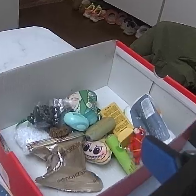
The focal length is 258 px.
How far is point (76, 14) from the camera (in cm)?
262.8
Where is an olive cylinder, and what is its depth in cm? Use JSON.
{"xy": [100, 128], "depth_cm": 37.6}
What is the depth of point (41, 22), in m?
2.414
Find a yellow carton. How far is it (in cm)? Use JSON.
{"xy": [118, 118], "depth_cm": 40.3}
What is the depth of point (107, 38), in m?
2.303
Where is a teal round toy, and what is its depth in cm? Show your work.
Location: (76, 121)
Edge pixels: (65, 114), (87, 127)
Apparent size = √((87 − 65)² + (127 − 114)²) = 26 px
True size ≈ 3.8 cm
Depth = focal length × true size / apparent size = 258 × 3.8 / 26 = 37.7 cm
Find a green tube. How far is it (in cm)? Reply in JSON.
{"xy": [121, 154], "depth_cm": 35.2}
